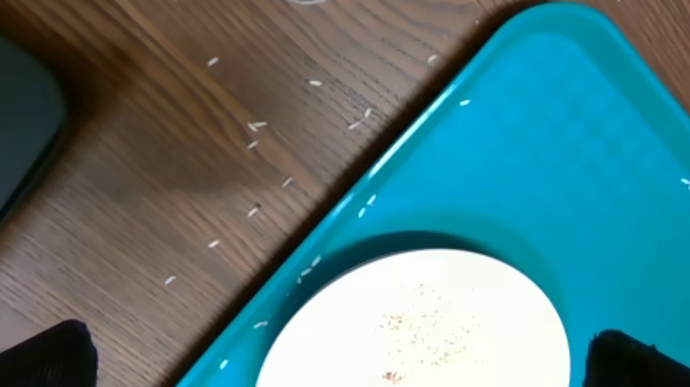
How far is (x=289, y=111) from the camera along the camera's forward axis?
25.9cm

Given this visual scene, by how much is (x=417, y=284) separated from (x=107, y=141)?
177mm

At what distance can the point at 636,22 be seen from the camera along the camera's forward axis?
11.16 inches

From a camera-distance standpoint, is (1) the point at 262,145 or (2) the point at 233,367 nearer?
(1) the point at 262,145

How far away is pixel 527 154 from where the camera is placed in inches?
11.40

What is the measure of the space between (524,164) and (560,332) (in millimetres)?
100

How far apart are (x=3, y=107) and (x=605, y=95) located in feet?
1.011

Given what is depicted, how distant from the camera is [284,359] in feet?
0.891

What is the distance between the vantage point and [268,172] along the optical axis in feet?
0.871

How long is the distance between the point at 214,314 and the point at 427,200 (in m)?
0.131

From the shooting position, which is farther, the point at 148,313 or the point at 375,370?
the point at 375,370

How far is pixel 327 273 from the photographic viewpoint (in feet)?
0.935

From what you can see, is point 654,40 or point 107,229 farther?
point 654,40

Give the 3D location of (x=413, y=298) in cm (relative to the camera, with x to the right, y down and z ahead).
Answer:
(3.8, 5.8, 28.9)

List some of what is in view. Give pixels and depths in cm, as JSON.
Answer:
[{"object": "plate", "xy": [413, 359], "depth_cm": 30.0}]

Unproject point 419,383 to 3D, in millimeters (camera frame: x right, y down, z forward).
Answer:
(43, 110, 305)

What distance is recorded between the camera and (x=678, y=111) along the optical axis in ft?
0.946

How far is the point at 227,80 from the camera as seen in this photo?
0.816 feet
